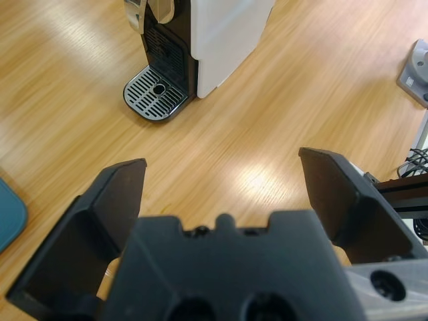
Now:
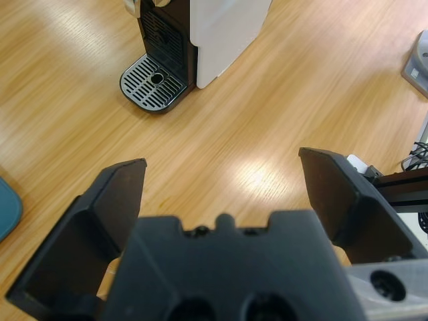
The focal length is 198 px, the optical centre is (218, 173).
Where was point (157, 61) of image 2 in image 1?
[159, 72]
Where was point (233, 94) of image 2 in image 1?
[233, 103]
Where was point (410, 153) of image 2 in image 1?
[406, 160]
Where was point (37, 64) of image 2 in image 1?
[43, 75]
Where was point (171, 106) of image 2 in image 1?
[172, 116]
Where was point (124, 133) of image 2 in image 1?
[126, 141]
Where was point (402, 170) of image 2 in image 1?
[398, 176]
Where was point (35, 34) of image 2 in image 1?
[40, 45]
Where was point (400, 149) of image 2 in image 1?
[396, 156]
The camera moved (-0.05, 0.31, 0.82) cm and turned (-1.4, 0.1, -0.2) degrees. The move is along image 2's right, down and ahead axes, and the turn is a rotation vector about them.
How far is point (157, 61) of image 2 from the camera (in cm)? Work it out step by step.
Same point in image 1: (159, 72)
Lens distortion: small
With the camera's turn undone = (159, 72) rotated by (1.4, -0.1, 0.2) degrees = (158, 66)
Disparity in y = 66 − 61 = 5 px, too small to triangulate
Estimated depth ≈ 30.5 cm
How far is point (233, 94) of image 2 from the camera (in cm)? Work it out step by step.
Same point in image 1: (233, 103)
Lens distortion: small
With the camera's turn undone = (233, 103) rotated by (1.4, -0.1, 0.2) degrees = (233, 98)
Disparity in y = 98 − 94 = 4 px, too small to triangulate
Estimated depth ≈ 34.5 cm
